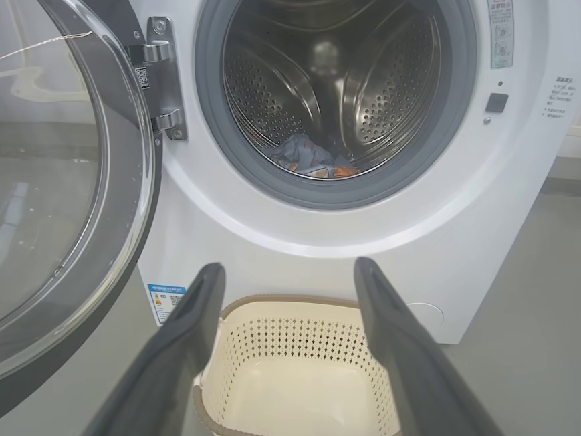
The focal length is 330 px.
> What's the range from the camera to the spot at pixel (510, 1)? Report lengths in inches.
about 12.1 in
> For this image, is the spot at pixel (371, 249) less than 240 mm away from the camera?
no
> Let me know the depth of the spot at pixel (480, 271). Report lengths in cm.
about 47.8 cm
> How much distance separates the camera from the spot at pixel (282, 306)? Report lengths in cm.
about 52.6 cm
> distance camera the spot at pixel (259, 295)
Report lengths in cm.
about 52.2 cm
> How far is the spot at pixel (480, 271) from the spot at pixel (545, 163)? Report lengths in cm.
about 17.7 cm
